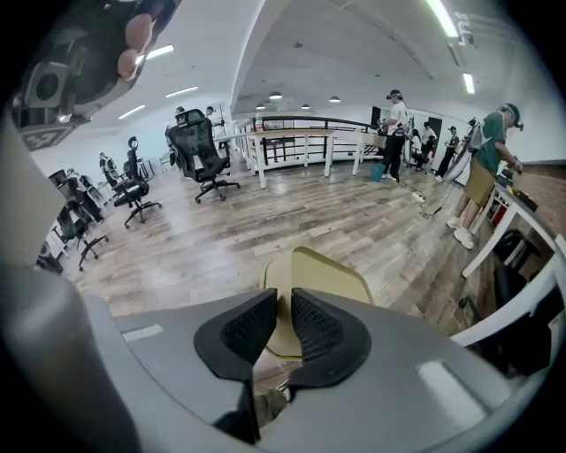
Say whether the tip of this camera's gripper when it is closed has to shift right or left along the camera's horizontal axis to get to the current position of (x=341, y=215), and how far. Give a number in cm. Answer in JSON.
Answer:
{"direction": "right", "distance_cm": 58.9}

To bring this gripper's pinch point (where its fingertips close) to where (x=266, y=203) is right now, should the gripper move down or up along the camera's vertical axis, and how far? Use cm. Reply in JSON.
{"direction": "up", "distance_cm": 28.8}

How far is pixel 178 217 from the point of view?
4.656 ft

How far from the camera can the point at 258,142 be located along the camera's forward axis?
1465 millimetres

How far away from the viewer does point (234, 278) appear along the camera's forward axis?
80.3 cm

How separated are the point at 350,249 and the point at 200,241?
1250mm

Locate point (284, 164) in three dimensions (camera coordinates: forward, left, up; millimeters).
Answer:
(2526, -16, 1203)

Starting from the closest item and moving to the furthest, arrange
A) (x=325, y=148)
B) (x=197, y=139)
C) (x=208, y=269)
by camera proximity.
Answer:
(x=208, y=269) → (x=197, y=139) → (x=325, y=148)

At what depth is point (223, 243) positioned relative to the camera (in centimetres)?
104.8

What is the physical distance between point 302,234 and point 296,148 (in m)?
2.225

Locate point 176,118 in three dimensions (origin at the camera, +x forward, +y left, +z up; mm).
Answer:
(889, 1051, 1046)

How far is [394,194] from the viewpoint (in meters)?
1.632

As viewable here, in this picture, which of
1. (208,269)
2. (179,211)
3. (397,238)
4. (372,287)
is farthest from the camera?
(179,211)

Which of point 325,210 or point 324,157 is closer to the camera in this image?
point 325,210

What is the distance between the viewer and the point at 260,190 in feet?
5.910

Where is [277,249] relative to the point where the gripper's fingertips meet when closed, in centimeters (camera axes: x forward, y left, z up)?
(87.0, 3.9, -13.6)

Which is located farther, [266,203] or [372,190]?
[372,190]

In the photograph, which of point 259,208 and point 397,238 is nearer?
point 397,238

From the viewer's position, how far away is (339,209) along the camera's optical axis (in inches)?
53.58

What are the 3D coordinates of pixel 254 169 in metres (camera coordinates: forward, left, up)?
(2.384, 0.551, 1.038)

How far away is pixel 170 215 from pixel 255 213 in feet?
4.002

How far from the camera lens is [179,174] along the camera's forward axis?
324.0 cm

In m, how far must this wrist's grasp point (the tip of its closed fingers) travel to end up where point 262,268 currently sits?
0.797

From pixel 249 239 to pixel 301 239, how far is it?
1.370 ft

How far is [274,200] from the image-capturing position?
155.4 centimetres

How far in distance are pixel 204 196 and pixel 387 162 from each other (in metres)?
3.099

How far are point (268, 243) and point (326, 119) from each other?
9.492 ft
